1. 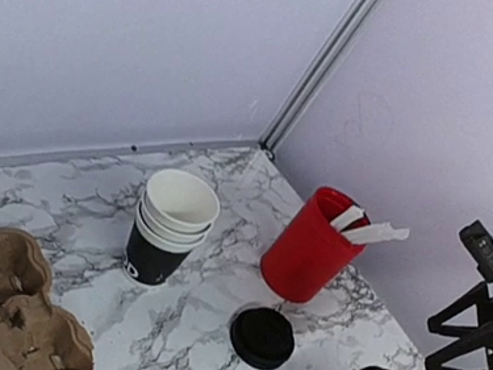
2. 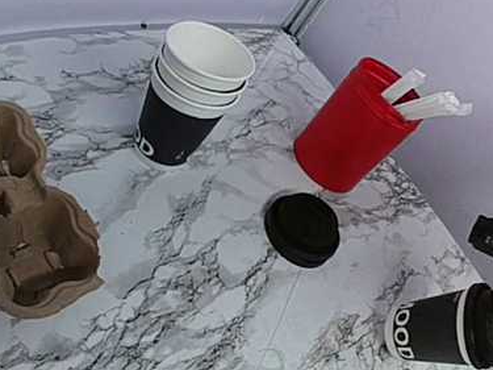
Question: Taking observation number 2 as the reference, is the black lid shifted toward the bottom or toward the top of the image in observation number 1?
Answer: toward the bottom

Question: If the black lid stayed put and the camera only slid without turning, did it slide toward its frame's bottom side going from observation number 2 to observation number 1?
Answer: no

